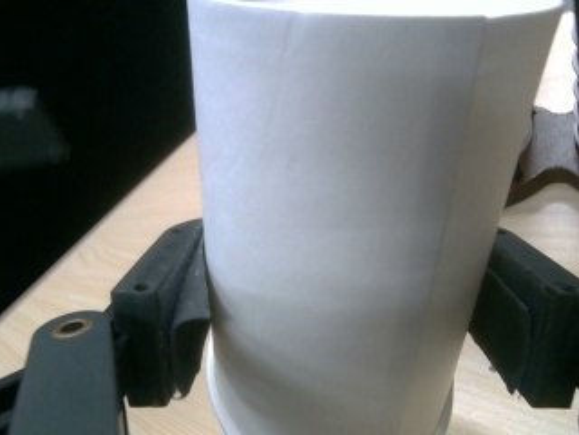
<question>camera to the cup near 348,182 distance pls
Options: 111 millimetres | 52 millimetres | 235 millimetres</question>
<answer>52 millimetres</answer>
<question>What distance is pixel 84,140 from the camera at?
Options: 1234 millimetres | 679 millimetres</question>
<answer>1234 millimetres</answer>
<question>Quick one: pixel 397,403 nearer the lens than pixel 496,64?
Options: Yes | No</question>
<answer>No</answer>
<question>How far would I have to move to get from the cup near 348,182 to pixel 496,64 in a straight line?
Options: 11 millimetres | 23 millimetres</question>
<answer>23 millimetres</answer>
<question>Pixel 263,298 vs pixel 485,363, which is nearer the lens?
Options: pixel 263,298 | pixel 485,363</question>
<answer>pixel 263,298</answer>
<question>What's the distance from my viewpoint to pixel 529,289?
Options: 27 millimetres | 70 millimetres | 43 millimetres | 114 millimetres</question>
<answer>70 millimetres</answer>
